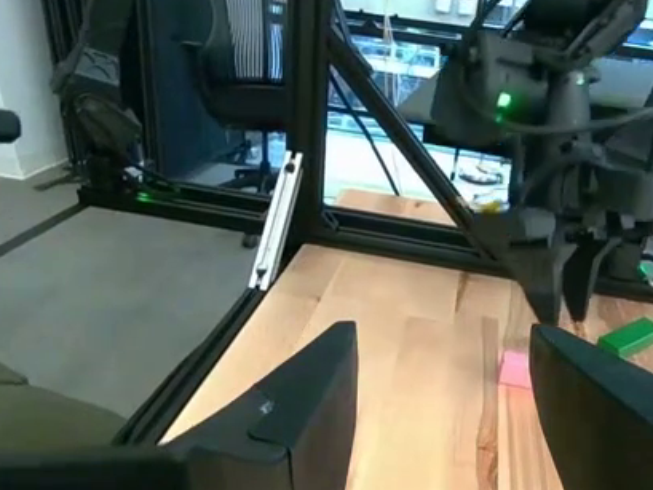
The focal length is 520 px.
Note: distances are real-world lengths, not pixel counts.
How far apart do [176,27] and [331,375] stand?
8.270 feet

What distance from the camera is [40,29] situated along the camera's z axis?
260.9cm

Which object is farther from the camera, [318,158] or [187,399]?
[318,158]

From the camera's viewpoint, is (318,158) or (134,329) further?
(134,329)

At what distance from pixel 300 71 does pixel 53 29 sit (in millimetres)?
2406

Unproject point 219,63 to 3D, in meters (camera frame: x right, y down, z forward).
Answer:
(-0.457, -0.799, 2.396)

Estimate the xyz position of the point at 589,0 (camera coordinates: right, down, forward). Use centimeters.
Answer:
(18.1, -16.9, 33.7)

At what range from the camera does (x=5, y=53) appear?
2513 millimetres

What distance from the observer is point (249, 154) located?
287.6cm

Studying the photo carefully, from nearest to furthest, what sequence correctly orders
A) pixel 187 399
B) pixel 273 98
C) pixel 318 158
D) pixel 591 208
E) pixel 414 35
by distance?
pixel 591 208 < pixel 187 399 < pixel 318 158 < pixel 273 98 < pixel 414 35

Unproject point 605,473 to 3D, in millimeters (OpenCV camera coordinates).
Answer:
(41, 34, 71)

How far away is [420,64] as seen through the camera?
293.2cm

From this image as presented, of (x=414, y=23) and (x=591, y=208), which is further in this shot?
(x=414, y=23)

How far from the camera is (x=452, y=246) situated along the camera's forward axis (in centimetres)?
59.1

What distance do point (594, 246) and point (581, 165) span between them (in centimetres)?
8.1

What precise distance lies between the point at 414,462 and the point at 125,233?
225.5cm

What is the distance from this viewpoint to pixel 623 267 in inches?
20.92

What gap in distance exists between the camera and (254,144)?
2868 millimetres

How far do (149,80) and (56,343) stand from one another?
1162 mm

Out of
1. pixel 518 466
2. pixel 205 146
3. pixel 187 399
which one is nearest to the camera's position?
pixel 518 466

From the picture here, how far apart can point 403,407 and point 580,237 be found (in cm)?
19.7

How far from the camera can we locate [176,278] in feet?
6.862

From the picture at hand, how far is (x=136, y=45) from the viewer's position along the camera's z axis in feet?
7.628
